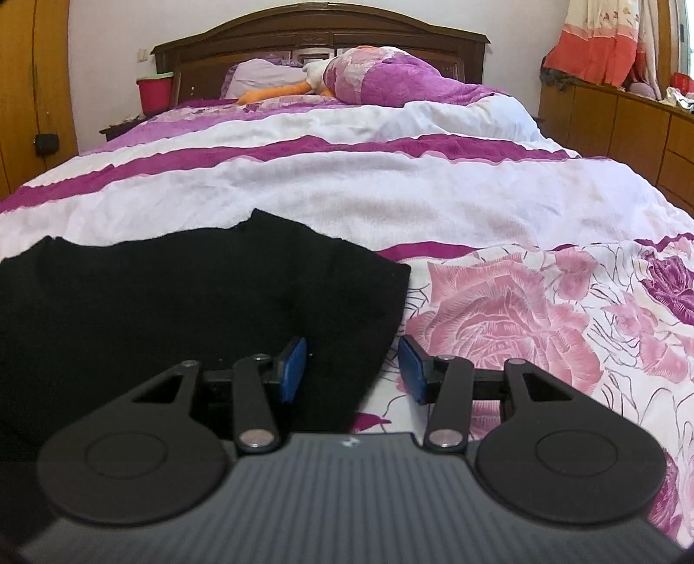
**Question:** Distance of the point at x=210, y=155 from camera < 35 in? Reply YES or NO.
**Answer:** YES

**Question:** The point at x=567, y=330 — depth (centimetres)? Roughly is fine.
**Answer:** 15 cm

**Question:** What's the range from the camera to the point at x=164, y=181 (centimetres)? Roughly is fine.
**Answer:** 33 cm

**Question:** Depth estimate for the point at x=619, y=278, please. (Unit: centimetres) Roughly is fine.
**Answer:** 20 cm

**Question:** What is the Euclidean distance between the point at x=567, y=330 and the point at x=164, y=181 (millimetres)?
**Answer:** 411 mm

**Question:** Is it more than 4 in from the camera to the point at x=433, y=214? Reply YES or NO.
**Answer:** YES

